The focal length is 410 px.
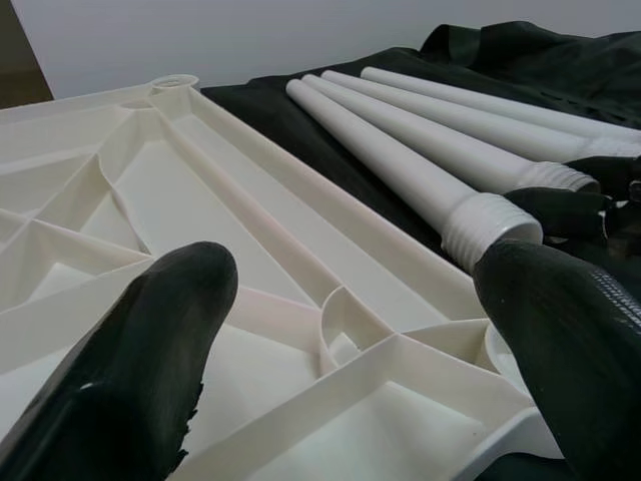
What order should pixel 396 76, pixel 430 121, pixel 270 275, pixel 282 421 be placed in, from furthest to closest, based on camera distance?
1. pixel 396 76
2. pixel 430 121
3. pixel 270 275
4. pixel 282 421

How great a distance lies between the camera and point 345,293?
7.86 inches

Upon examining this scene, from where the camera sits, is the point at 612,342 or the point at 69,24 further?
the point at 69,24

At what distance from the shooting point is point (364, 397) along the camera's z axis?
16.4 cm

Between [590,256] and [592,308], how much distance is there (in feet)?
0.58

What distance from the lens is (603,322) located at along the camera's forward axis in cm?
6.3

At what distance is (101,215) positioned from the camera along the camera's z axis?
280 millimetres

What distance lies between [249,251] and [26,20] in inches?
15.14

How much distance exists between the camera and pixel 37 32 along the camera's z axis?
418mm

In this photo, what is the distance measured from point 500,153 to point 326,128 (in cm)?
18.5

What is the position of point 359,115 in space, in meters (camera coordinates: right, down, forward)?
(0.032, -0.123, 0.403)

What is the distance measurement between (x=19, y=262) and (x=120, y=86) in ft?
1.05

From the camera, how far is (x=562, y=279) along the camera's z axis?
73 mm

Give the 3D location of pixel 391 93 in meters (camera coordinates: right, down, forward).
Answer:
(0.068, -0.154, 0.427)

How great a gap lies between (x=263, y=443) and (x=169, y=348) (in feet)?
0.34

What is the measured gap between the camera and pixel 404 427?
0.500 ft

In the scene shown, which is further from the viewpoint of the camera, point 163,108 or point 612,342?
point 163,108

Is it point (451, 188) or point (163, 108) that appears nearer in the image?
point (451, 188)

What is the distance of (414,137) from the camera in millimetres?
334

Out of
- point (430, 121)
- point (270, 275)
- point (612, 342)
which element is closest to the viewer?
point (612, 342)

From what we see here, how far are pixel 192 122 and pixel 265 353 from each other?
0.32 metres

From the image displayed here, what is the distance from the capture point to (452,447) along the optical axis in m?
0.14

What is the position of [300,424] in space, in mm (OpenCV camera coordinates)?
(-10, 72, 158)
